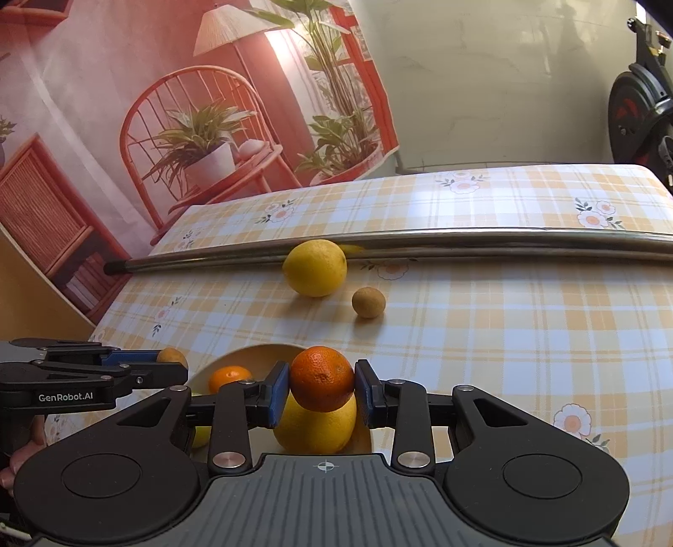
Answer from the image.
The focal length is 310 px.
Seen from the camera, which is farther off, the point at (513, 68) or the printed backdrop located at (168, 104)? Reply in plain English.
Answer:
The point at (513, 68) is more distant.
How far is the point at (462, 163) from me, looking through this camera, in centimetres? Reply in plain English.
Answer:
I'd estimate 122.4 cm.
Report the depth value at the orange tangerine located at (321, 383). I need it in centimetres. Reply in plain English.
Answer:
I'd say 13.0 cm.
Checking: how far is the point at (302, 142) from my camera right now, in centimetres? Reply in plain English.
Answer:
It's 89.8 cm away.
